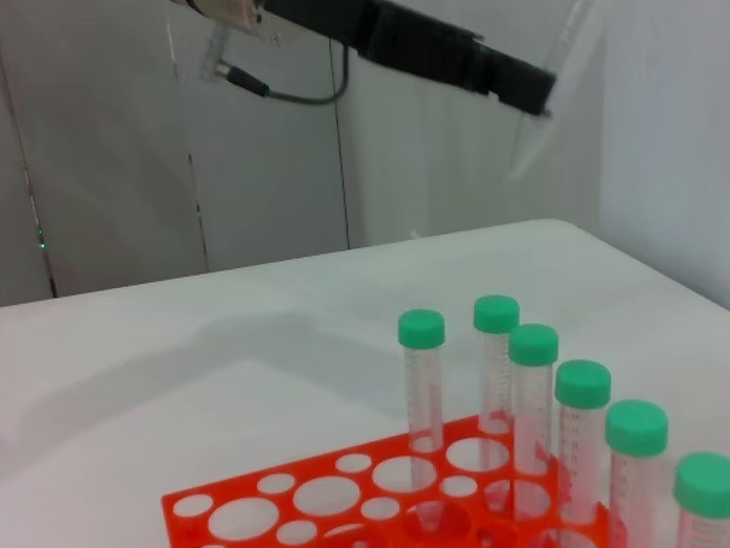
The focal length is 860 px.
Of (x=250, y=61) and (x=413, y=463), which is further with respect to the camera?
(x=250, y=61)

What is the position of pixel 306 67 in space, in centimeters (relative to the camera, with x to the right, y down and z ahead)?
(-10.7, -37.8, 157.0)

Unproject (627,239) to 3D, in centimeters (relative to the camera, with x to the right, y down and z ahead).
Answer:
(23.2, -3.1, 75.1)

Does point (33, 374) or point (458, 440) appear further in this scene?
point (33, 374)

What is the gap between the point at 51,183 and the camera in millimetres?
1553

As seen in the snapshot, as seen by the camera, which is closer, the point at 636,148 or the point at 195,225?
the point at 636,148

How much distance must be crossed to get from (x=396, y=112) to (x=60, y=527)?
991 mm

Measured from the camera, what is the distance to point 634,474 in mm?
273

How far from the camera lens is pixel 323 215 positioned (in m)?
1.689

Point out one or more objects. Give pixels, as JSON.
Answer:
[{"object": "test tube", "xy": [581, 33]}]

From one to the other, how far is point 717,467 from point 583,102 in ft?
2.010

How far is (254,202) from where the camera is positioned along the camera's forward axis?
164.8 cm

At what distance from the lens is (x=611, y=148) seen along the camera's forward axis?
75.3 cm

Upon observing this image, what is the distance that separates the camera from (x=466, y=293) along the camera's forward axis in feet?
2.127

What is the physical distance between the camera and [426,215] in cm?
127.1

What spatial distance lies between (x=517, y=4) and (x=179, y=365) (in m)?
0.559

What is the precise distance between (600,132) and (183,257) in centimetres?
104.2

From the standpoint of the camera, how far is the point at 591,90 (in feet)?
2.593
